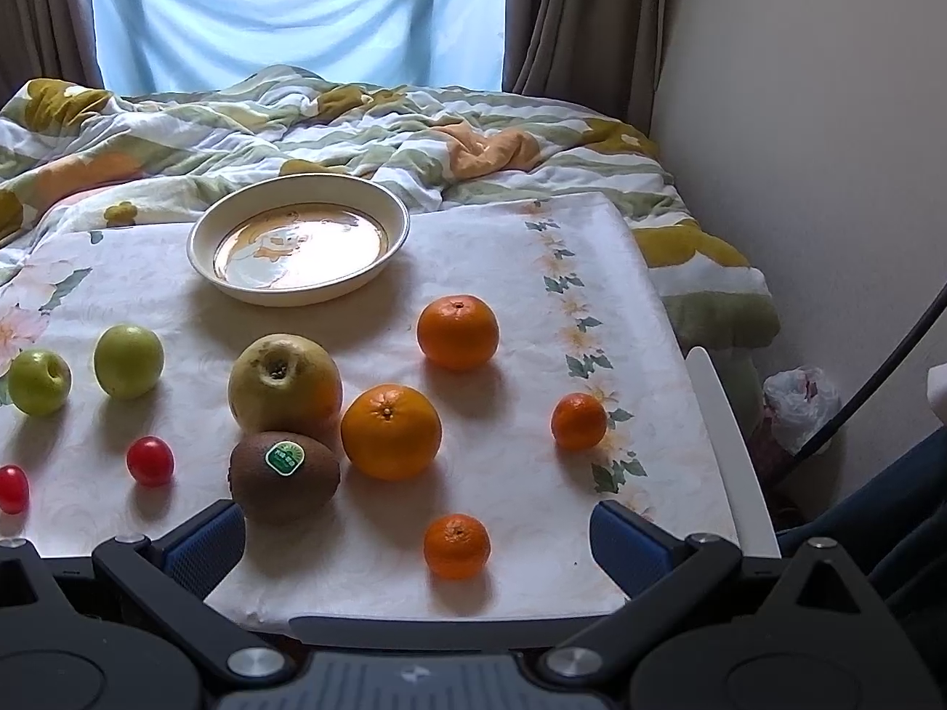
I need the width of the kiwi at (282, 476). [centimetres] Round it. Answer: Close to 6 cm.
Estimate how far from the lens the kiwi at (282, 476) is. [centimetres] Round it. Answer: 27 cm from the camera.
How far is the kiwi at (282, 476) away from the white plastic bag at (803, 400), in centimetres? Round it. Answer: I'd say 79 cm.
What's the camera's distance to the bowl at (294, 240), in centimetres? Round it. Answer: Close to 48 cm.
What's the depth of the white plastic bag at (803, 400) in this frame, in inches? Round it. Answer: It's roughly 27 in from the lens.
